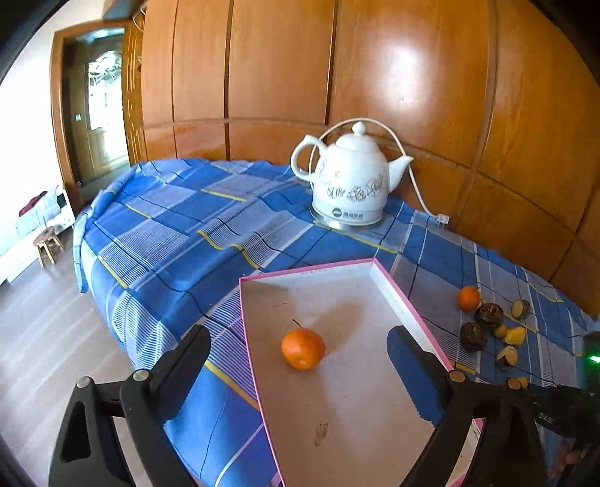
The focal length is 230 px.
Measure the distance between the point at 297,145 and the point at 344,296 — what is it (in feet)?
1.652

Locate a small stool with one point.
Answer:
(44, 242)

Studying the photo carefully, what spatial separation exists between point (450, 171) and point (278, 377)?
0.548 m

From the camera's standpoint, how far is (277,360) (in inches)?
8.71

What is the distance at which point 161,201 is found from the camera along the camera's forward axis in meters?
0.509

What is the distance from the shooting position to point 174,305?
0.792ft

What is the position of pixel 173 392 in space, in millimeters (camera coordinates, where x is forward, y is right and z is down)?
(67, -47, 49)

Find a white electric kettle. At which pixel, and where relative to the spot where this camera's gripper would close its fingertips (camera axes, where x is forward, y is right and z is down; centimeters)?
(351, 184), offset (24.5, 9.1, -16.8)

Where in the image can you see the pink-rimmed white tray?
[409, 300]

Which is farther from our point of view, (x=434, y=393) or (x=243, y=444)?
(x=243, y=444)

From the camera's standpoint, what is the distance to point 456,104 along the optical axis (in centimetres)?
33.0

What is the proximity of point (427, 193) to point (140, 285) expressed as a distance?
2.032 feet

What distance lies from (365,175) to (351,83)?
29.5 centimetres

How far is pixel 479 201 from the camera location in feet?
1.370

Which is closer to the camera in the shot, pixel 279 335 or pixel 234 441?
pixel 234 441

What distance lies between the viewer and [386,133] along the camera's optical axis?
1.520 feet

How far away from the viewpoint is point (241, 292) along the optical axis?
25.5 cm

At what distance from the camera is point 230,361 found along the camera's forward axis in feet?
0.686

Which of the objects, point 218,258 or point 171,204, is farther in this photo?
point 171,204

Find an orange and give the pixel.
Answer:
[303, 348]

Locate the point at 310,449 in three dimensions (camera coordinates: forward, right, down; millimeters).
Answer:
(152, 10, 164)
